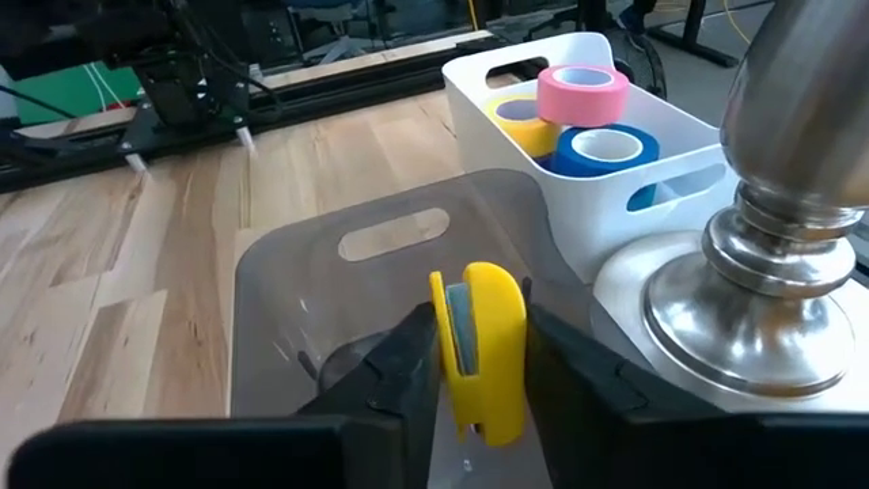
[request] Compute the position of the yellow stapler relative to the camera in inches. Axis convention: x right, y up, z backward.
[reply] (0.4, -0.9, -3.8)
